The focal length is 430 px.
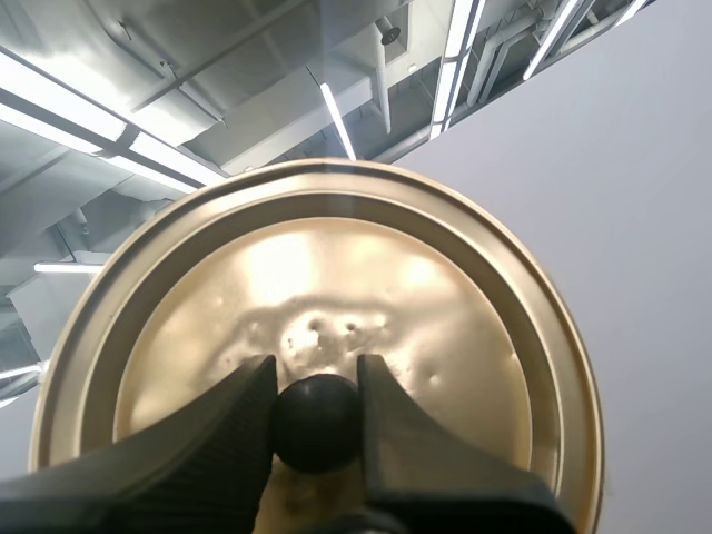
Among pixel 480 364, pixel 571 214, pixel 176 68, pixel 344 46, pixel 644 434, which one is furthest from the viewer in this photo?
pixel 344 46

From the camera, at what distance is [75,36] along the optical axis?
191.9 cm

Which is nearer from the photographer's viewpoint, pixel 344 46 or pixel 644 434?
pixel 644 434

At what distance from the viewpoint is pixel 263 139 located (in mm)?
3373

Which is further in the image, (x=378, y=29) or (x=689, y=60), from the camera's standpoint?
(x=378, y=29)

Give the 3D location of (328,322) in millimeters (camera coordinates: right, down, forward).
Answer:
(-12, 19, 146)

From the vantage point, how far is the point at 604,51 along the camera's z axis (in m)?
0.56

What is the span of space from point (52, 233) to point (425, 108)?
3266 mm

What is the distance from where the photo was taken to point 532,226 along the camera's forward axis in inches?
19.21

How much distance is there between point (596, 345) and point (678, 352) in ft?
0.21

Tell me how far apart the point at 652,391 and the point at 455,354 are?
327 mm

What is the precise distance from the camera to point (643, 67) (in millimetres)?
541

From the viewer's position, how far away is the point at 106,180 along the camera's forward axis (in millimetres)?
2723

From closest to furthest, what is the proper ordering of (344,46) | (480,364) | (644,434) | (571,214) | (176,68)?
1. (480,364)
2. (644,434)
3. (571,214)
4. (176,68)
5. (344,46)

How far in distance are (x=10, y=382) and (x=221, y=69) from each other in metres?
2.98

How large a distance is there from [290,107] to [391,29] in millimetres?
869

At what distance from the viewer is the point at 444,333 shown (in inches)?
5.72

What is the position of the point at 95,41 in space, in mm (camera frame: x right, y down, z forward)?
(-1240, -1036, 1975)

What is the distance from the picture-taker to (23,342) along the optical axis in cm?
360.2

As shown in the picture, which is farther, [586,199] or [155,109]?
[155,109]

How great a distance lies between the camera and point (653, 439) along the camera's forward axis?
0.36 m

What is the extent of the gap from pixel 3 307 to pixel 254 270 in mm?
4449

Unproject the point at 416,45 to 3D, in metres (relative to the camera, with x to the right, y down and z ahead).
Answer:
(0.383, -1.607, 3.125)
